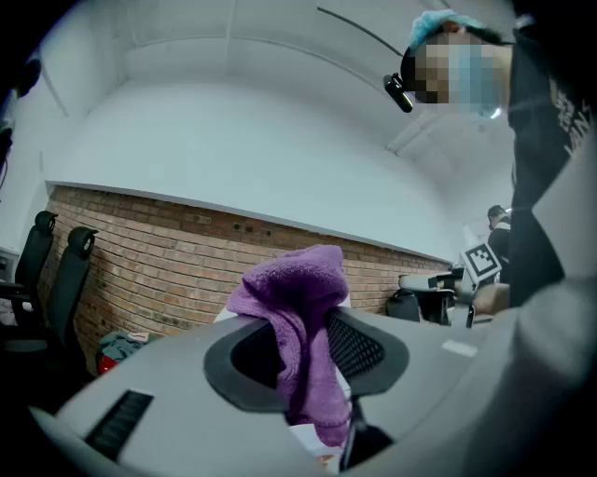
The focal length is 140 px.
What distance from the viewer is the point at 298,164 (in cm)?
88.7

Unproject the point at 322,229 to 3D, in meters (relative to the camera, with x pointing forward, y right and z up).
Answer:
(0.848, 0.129, 0.047)

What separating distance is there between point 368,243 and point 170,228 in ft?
4.604

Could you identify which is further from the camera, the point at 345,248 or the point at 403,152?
the point at 403,152

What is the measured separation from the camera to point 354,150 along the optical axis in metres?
1.174

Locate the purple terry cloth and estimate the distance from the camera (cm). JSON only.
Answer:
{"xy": [299, 308], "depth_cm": 9.7}

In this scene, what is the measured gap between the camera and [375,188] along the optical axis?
1.119 m

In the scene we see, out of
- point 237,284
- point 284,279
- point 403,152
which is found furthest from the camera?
point 403,152

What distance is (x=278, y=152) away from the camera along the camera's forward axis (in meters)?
0.856

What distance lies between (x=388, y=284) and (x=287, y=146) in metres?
1.375

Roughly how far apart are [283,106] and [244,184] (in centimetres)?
97.1

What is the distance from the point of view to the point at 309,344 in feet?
0.306

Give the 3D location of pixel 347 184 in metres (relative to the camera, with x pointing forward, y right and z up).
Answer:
(0.998, 0.350, 0.396)

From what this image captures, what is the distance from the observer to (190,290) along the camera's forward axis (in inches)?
24.12

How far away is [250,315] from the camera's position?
89 millimetres

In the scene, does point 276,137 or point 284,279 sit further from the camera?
point 276,137

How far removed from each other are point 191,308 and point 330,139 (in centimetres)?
158.6

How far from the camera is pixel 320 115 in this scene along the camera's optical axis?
3.798 ft
